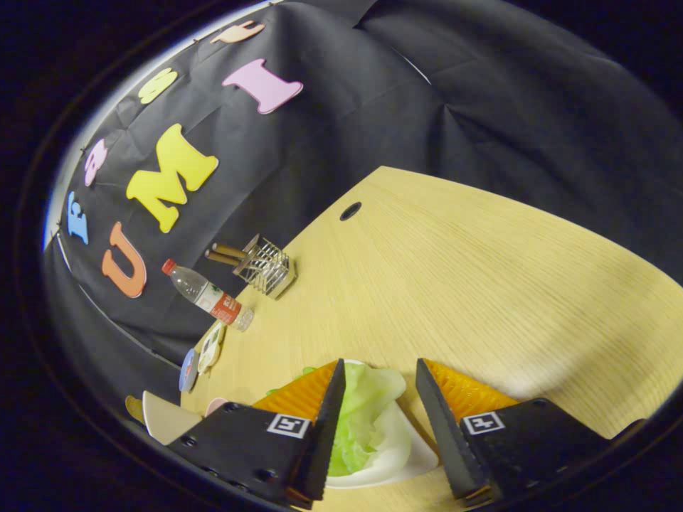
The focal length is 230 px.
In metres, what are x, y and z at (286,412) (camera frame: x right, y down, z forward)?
(-0.029, 0.077, 0.075)

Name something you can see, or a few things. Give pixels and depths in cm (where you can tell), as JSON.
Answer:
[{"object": "red cap", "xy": [169, 267]}, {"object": "white tray", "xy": [398, 459]}, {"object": "pale plate", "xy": [163, 417]}, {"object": "tabletop", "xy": [494, 285], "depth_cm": 15.1}]

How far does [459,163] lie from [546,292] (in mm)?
762

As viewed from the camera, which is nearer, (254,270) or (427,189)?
(427,189)

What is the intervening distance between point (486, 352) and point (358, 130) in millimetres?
751

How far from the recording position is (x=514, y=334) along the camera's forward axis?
0.113 meters

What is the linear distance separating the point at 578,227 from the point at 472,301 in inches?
4.91

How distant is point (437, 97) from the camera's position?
519 millimetres

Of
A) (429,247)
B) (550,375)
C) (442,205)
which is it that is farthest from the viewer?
(442,205)

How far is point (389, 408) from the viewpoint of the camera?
0.122m

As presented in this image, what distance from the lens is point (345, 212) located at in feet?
1.697

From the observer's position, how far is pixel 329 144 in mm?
658

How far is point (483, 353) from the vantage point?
121 mm

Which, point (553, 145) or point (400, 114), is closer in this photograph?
point (553, 145)

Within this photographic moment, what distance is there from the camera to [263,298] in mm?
513

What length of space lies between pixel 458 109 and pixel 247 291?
0.924 m

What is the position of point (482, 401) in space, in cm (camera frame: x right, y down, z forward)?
(5.9, 7.8, 6.8)

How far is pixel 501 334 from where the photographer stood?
0.395 ft
